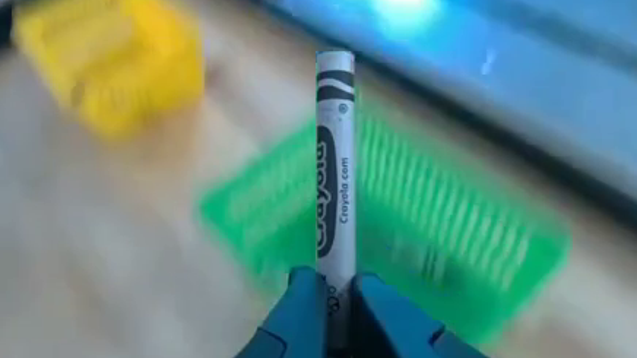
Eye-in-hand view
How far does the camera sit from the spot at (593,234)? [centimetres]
Depth: 27.5 centimetres.
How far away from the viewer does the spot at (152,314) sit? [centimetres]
The spot at (152,314) sits about 27.2 centimetres away.
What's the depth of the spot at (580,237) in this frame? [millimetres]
Approximately 274 millimetres.
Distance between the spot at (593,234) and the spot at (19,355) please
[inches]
They're about 13.4 inches apart.
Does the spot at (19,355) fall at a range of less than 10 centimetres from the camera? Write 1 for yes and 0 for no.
0
